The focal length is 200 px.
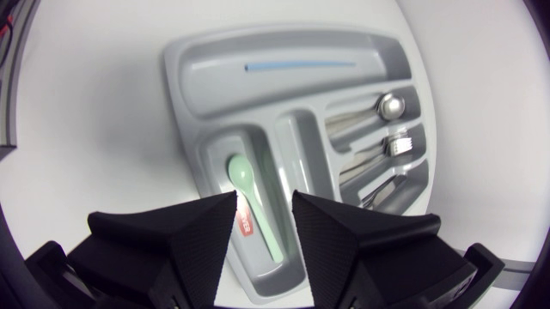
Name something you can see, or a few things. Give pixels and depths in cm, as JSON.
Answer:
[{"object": "thin blue stick", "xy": [300, 65], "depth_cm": 22.3}, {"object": "green spoon", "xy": [253, 206], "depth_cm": 19.3}]

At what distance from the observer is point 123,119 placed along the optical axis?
15.0cm

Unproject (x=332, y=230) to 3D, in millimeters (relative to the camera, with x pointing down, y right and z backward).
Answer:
(35, 26, -71)

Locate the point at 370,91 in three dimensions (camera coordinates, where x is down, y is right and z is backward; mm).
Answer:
(-63, 122, -201)

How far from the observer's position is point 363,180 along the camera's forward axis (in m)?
0.244

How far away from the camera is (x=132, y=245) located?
0.044m

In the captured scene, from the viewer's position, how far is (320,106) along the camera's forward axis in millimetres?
177

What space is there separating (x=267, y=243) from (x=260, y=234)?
1.4 cm

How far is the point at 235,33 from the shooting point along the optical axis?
0.506ft

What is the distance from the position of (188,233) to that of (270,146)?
0.111m

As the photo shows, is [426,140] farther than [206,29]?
Yes

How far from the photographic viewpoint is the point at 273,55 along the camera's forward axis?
20.9cm

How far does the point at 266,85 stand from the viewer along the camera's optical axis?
20.6 cm

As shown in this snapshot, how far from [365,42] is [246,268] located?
34.7cm

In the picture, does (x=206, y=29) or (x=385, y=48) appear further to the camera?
(x=385, y=48)

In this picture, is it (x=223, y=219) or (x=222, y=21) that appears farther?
(x=222, y=21)

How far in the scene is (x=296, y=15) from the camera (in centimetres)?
22.8

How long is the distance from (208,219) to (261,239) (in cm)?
13.4
